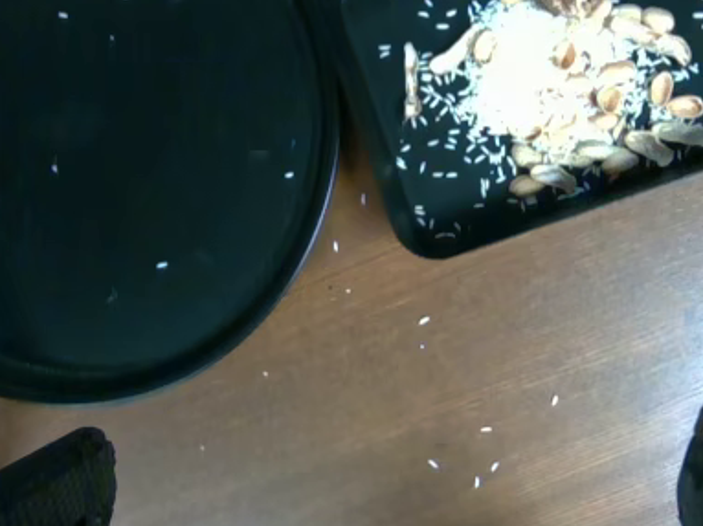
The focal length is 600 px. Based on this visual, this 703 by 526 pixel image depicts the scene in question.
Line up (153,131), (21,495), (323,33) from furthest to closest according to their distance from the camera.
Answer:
1. (153,131)
2. (323,33)
3. (21,495)

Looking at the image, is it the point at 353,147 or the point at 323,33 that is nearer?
the point at 323,33

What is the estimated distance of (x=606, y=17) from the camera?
12.80 inches

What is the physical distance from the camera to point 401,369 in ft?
1.218

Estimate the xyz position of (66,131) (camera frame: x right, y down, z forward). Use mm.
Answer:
(-185, -87, 399)

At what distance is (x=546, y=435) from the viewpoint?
35.7cm

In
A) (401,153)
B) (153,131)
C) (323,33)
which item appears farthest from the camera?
(153,131)

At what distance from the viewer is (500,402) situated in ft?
1.184

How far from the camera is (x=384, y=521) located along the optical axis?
1.249 feet

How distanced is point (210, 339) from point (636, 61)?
1.010ft

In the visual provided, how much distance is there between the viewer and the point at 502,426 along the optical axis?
1.187ft

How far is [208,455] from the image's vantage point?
0.400 m

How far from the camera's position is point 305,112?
366mm

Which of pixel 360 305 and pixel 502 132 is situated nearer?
pixel 502 132

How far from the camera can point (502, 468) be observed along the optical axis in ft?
1.193

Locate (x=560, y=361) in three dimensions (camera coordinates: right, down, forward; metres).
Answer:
(0.126, 0.060, 0.352)

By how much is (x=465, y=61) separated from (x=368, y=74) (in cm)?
5.9

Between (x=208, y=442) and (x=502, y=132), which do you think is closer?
(x=502, y=132)

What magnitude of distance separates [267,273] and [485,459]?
177mm

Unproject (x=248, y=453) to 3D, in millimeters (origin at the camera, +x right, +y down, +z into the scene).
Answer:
(-65, 123, 395)

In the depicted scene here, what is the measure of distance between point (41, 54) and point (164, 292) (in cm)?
17.7

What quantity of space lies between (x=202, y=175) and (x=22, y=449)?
0.230 metres

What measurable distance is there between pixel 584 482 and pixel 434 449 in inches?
3.65
